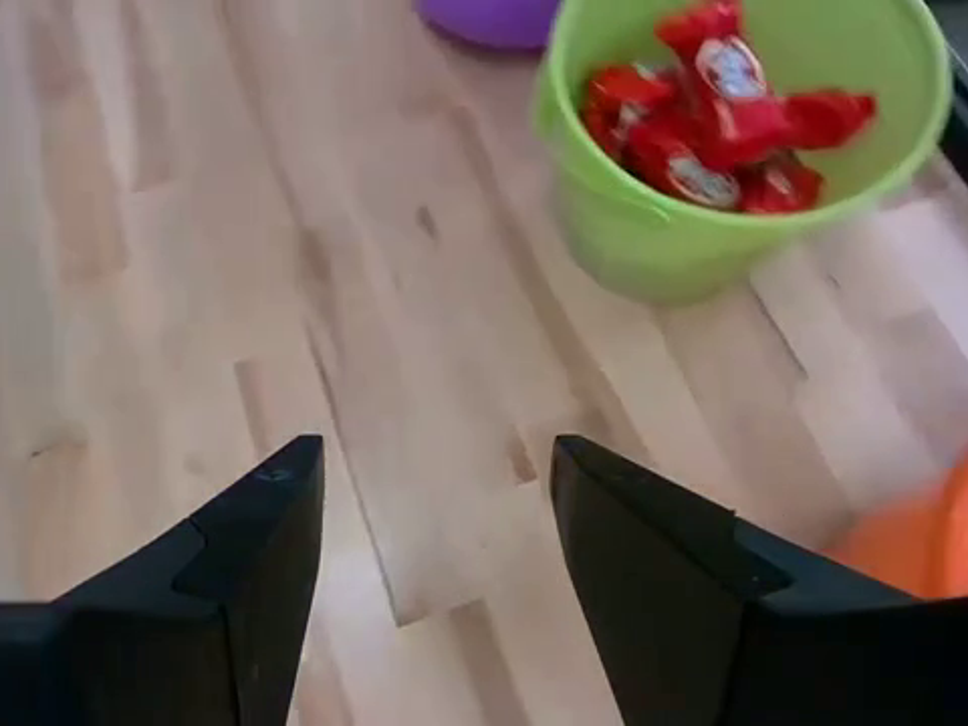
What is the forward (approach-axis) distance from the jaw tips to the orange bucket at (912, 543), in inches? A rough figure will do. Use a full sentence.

The fingertips would draw even with the orange bucket at (912, 543) after a forward move of 3 in.

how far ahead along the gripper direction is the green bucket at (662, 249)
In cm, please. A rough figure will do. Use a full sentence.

The along-axis distance from the fingertips to the green bucket at (662, 249) works out to 18 cm.

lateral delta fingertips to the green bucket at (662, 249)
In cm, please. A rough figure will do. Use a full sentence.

Measured sideways from the fingers, the position of the green bucket at (662, 249) is 10 cm to the right.

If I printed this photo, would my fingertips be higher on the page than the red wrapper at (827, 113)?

No.

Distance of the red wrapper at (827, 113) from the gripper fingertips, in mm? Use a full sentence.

Distance from the claw tips to the red wrapper at (827, 113) is estimated at 270 mm.

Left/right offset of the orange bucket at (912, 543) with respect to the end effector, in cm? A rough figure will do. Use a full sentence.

Seen from the wrist camera, the orange bucket at (912, 543) is offset from the fingertips by 15 cm to the right.

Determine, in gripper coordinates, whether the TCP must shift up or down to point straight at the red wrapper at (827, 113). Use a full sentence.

For pointing at the red wrapper at (827, 113), the required vertical shift in the gripper's own frame is up.

